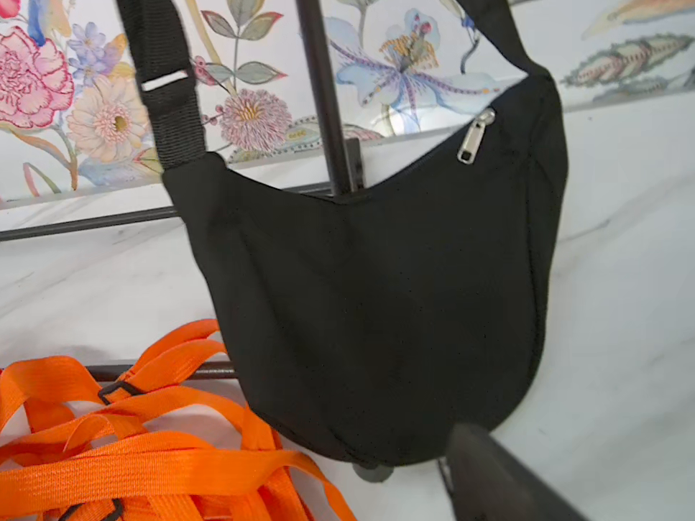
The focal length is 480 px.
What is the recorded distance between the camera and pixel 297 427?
0.278 metres

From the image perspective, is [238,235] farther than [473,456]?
Yes

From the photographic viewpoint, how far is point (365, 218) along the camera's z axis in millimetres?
369

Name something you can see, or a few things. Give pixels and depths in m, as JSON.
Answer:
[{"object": "black fabric crossbody bag", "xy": [375, 290], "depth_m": 0.354}]

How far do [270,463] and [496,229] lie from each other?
7.91 inches

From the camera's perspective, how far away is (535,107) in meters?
0.330

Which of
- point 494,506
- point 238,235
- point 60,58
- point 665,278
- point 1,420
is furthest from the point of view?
point 60,58

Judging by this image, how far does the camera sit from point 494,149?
1.137ft

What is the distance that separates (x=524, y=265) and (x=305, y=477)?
196 millimetres

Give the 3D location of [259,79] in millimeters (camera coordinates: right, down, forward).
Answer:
(-102, -199, 543)

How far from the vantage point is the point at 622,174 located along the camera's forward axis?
19.07 inches

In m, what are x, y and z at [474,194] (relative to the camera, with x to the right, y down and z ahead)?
(0.079, -0.044, 0.353)

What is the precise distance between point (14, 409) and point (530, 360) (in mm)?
372

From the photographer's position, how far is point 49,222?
562 millimetres

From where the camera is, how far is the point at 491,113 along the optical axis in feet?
1.124

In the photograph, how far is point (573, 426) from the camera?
1.203ft

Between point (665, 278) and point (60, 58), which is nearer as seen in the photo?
point (665, 278)

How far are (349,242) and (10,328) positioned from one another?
38.8 cm
